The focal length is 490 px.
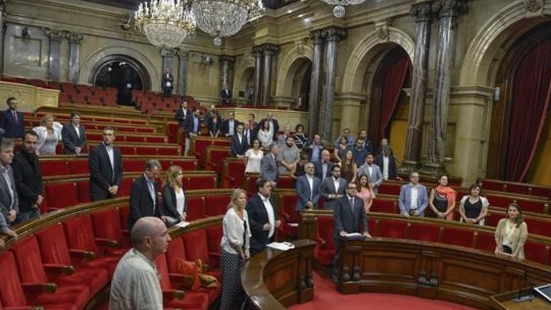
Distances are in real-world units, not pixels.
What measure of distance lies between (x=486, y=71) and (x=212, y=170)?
5.39m

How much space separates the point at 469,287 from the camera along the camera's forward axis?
5.03 m

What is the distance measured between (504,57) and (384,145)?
3.01m

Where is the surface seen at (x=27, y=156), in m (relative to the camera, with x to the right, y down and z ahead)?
(-2.08, 0.02, 4.19)

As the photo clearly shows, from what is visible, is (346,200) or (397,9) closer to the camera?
(346,200)

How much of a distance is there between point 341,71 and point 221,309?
9.23 metres

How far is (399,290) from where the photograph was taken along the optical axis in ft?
17.4

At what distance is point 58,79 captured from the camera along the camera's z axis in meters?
16.5

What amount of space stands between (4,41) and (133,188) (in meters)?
13.7

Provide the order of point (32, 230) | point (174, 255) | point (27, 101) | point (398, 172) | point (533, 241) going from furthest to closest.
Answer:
point (27, 101), point (398, 172), point (533, 241), point (174, 255), point (32, 230)

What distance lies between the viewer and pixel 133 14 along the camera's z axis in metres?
17.4

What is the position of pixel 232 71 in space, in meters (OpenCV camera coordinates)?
(-1.64, -3.17, 18.81)

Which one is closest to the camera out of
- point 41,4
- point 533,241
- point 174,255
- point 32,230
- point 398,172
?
point 32,230

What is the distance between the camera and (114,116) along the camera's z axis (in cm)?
1328

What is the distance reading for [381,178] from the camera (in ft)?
24.4

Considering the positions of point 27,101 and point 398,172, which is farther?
point 27,101

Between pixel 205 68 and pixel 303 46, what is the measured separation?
588cm

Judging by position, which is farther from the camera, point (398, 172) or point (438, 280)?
point (398, 172)

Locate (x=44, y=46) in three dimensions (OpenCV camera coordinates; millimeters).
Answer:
(-7510, -3514, 16280)

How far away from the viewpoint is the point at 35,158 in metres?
4.22

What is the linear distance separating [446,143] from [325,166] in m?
3.57

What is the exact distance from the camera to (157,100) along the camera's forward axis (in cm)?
1582

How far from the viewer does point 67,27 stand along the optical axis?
1658cm
